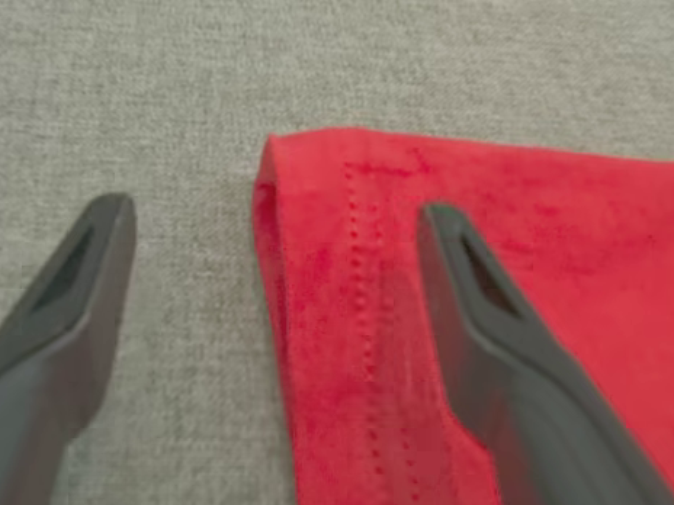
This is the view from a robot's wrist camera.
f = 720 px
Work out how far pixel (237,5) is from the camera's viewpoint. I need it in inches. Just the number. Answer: 6.1
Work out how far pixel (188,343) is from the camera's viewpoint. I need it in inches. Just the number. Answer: 4.3
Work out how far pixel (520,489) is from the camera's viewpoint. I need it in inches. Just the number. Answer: 2.9
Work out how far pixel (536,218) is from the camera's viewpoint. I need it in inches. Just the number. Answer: 5.0
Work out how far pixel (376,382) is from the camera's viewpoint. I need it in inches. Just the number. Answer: 4.2
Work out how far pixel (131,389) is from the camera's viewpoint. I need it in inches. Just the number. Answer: 4.1
